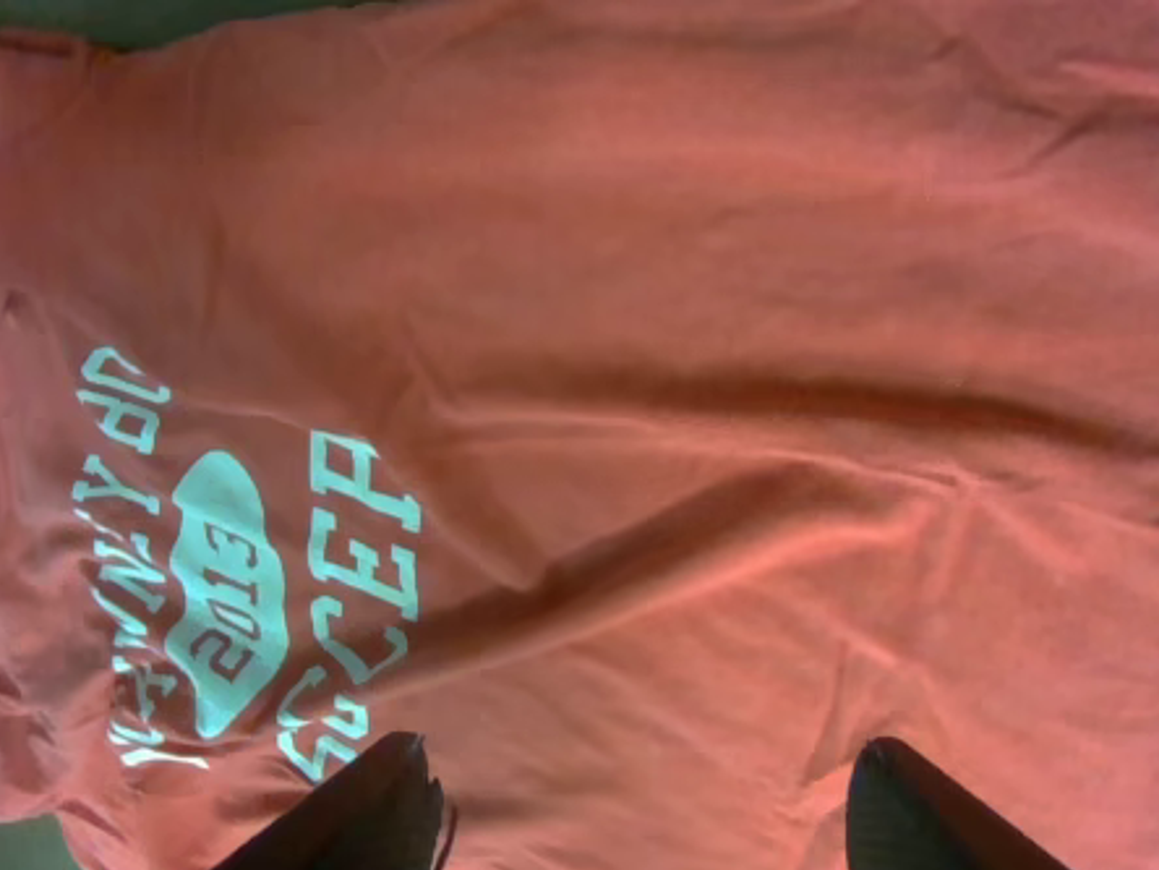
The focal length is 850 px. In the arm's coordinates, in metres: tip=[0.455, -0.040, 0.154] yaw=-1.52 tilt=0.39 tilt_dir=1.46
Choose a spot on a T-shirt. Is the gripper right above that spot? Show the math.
T-shirt: pixel (656, 395)
Going straight down, the gripper lands at: (861, 401)
Error right in the picture ≈ -0.060 m
Error up in the picture ≈ -0.005 m
Picture right, in the arm's axes = (cos(yaw), sin(yaw)) = (cos(-1.52), sin(-1.52)) = (0.051, -0.999)
Picture up, in the arm's axes = (-sin(yaw), cos(yaw)) = (0.999, 0.051)
Move = error right × picture right + error up × picture up = -0.060 × (0.051, -0.999) + (-0.005) × (0.999, 0.051) = (-0.008, 0.060) m
Goal = tip + move = (0.455, -0.040) + (-0.008, 0.060) = (0.447, 0.020) m
Length of the move = √((-0.008)² + 0.060²) = 0.061 m
Lined up (within 0.02 m)? 0.061 ≥ 0.02, so no
